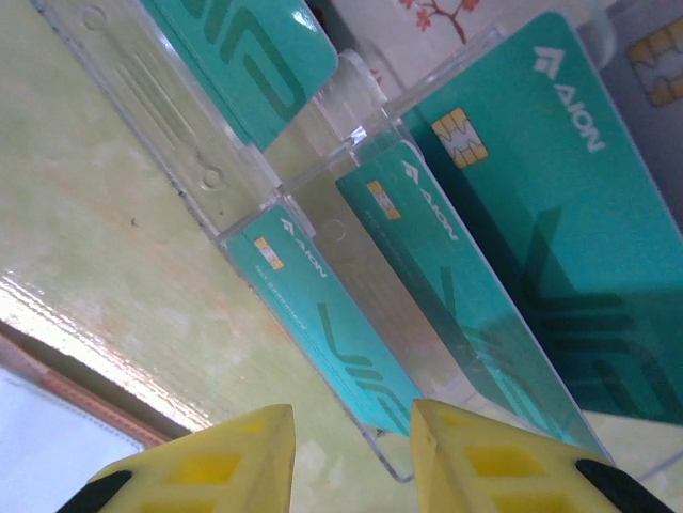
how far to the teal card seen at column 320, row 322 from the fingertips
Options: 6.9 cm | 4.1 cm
4.1 cm
